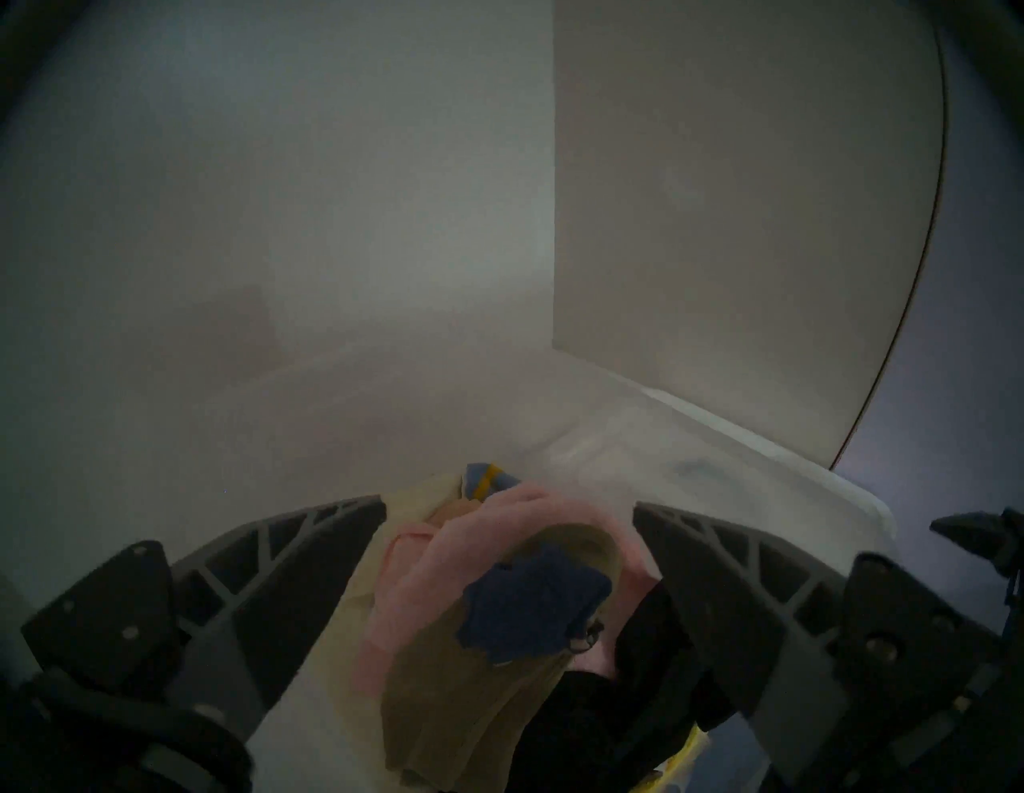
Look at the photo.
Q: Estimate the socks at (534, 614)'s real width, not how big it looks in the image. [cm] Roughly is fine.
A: Just about 7 cm.
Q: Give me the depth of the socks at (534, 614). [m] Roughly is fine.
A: 0.21 m, roughly.
